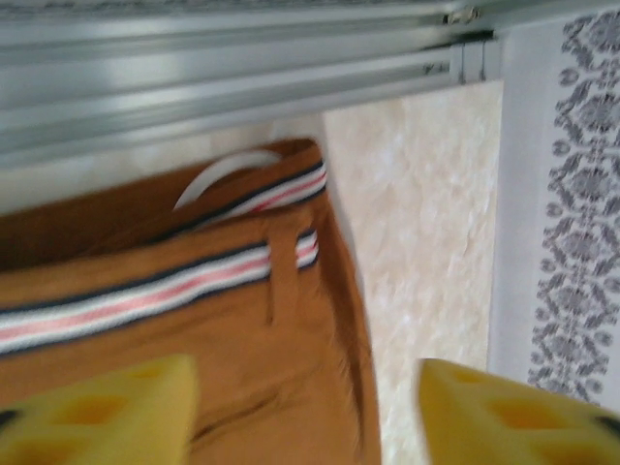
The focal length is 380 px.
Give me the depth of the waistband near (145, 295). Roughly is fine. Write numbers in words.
Fourteen centimetres.
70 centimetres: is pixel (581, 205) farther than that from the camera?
No.
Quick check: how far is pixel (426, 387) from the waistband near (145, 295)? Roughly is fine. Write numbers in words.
Ten centimetres.
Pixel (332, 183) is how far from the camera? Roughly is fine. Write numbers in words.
Twenty-six centimetres.
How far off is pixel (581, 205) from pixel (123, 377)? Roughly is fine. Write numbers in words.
Thirty-nine centimetres.
